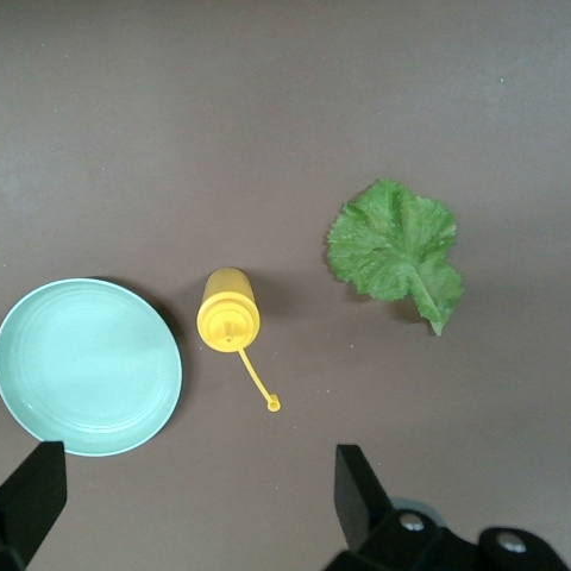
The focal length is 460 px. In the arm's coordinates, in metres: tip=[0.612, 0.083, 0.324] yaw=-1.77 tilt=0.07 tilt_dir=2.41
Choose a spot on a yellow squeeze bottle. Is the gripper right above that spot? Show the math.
Yellow squeeze bottle: at (227, 314)
Spot straight below the gripper: (225, 327)
Gap right in the image ~ 0.001 m
Gap up in the image ~ 0.009 m
Image right, in the arm's axes = (cos(yaw), sin(yaw)) = (cos(-1.77), sin(-1.77)) = (-0.198, -0.980)
Image up, in the arm's axes = (-sin(yaw), cos(yaw)) = (0.980, -0.198)
Move = gap right * image right + gap up * image up = 0.001 * (-0.198, -0.980) + 0.009 * (0.980, -0.198) = (0.009, -0.003) m
Goal = tip + move = (0.612, 0.083) + (0.009, -0.003) = (0.621, 0.080) m
Length of the move = sqrt(0.009**2 + (-0.003)**2) = 0.009 m
Lined up (within 0.02 m)? 0.009 < 0.02, so yes
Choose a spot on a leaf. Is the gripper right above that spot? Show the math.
Leaf: at (391, 237)
Spot straight below the gripper: (225, 327)
Gap right in the image ~ 0.161 m
Gap up in the image ~ 0.054 m
Image right, in the arm's axes = (cos(yaw), sin(yaw)) = (cos(-1.77), sin(-1.77)) = (-0.198, -0.980)
Image up, in the arm's axes = (-sin(yaw), cos(yaw)) = (0.980, -0.198)
Move = gap right * image right + gap up * image up = 0.161 * (-0.198, -0.980) + 0.054 * (0.980, -0.198) = (0.021, -0.168) m
Goal = tip + move = (0.612, 0.083) + (0.021, -0.168) = (0.633, -0.085) m
Length of the move = sqrt(0.021**2 + (-0.168)**2) = 0.169 m
Lined up (within 0.02 m)? 0.169 >= 0.02, so no
